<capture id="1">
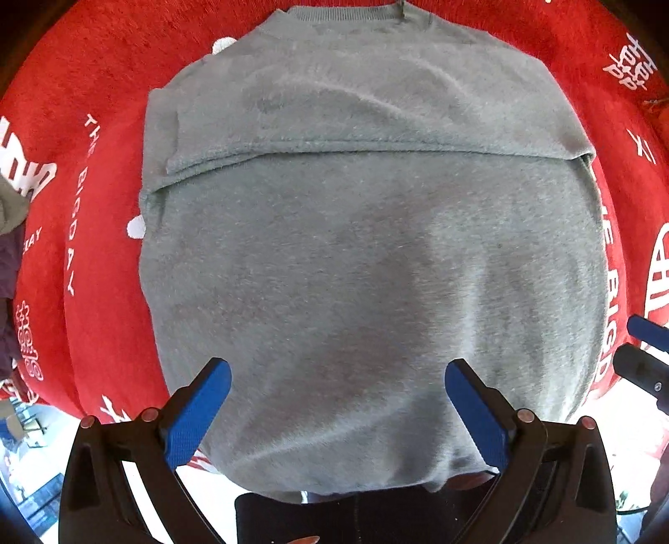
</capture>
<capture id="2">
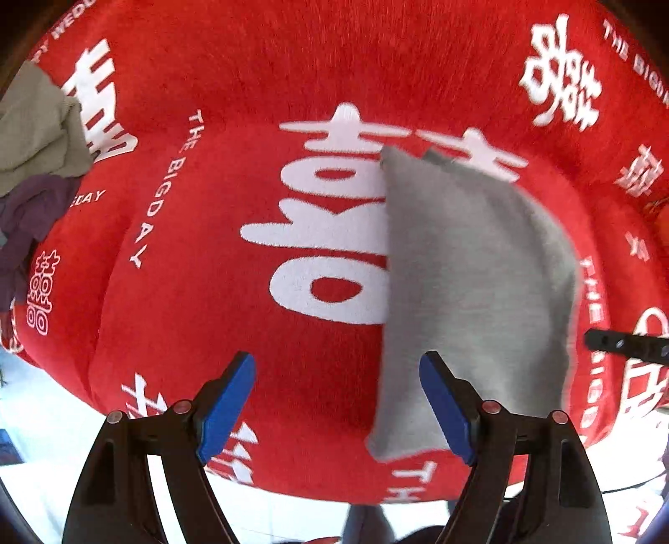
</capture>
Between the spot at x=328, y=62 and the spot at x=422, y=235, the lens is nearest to the spot at x=422, y=235.
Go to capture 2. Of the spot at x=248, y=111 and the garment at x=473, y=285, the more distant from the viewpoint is the spot at x=248, y=111.
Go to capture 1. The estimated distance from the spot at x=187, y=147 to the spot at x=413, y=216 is 219 mm.
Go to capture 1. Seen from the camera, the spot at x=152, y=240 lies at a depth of 191 mm.
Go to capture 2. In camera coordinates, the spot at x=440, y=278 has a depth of 172 mm.
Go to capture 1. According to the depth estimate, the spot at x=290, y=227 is 184 mm from the camera.
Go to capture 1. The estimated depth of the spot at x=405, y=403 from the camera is 179 mm.
